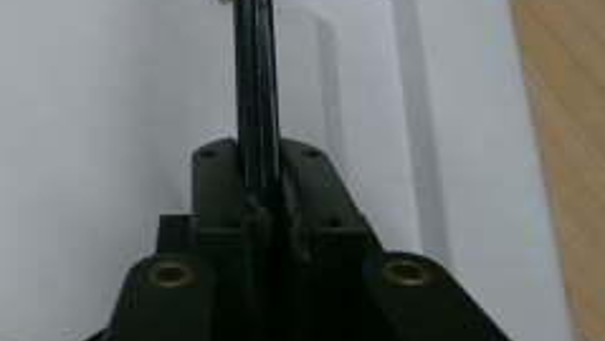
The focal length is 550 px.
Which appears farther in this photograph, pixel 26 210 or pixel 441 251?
pixel 441 251

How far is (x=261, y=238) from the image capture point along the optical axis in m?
0.09

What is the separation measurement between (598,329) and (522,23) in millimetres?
108

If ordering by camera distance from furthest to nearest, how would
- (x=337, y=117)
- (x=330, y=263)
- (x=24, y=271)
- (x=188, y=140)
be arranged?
(x=337, y=117) > (x=188, y=140) > (x=24, y=271) > (x=330, y=263)

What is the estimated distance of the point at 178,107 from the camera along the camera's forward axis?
0.14m

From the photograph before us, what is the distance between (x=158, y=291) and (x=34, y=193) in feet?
0.22

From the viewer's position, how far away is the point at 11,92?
12.1 cm

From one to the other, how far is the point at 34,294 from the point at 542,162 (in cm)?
16.8

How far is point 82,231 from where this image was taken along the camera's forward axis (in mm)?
120

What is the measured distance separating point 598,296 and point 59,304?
16.9 cm

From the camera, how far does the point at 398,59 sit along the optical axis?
0.546 feet

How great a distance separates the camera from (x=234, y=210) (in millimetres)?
83

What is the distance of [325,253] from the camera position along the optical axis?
0.08m

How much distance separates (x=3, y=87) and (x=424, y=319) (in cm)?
10.7

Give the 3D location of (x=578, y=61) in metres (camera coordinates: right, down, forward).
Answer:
(0.100, -0.041, 0.221)

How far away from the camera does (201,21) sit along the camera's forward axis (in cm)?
14.3

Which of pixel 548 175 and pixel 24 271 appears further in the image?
pixel 548 175

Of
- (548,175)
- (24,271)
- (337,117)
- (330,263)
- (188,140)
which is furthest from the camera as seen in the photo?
(548,175)

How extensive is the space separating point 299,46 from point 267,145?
0.07 meters

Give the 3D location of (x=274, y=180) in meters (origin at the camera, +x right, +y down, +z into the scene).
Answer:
(-0.005, 0.002, 0.096)

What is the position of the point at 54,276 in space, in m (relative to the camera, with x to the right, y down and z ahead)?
(-0.055, 0.024, 0.116)

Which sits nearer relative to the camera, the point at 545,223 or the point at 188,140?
the point at 188,140

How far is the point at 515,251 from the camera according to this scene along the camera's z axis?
0.16 meters
